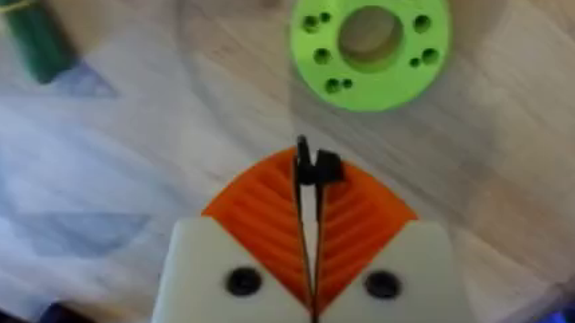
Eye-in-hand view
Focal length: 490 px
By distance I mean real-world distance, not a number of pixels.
Query: Say how far point 69,229 is from point 174,201. Reply in plain English.
Result: Straight line: 9.0 cm.
Query: Say how far point 34,188 is from point 18,146. Reply in plain English.
Result: Straight line: 3.5 cm.
Query: Say how far point 373,115 is from point 540,101. Reply in plain English.
Result: Straight line: 10.7 cm.
Query: How far away from the viewer does point 18,146 sit? Reply in plain English.
Result: It's about 34.7 cm away.
Query: Next: point 252,50 or point 174,201, which is closer to the camera? Reply in plain English.
Result: Point 252,50 is the nearer one.
Query: Along the viewing direction, how far away is point 69,229? Reply in plain English.
Result: Looks like 38.1 cm.
